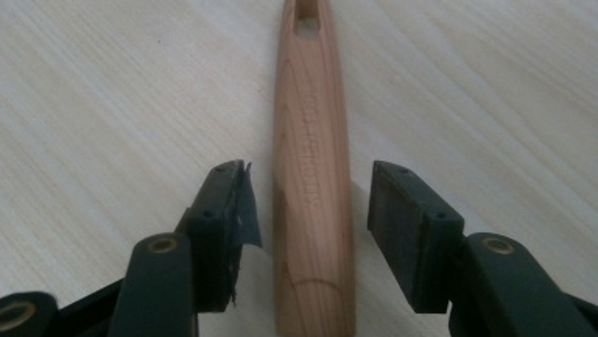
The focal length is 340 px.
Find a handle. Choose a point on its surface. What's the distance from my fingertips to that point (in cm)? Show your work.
Where the fingertips would meet: at (303, 183), depth ≈ 11.2 cm
Handle: at (315, 272), depth ≈ 8.8 cm
Ahead = object depth − fingertip depth = 8.8 − 11.2 = -2.4 cm
Right of the fingertips ≈ 0.1 cm
Down from the fingertips ≈ 2.2 cm
Distance = √(ahead² + right² + down²) = √((-2.4)² + 0.1² + 2.2²) = 3.3 cm
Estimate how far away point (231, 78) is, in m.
0.131
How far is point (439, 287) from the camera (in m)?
0.071
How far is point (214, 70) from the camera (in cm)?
13.2
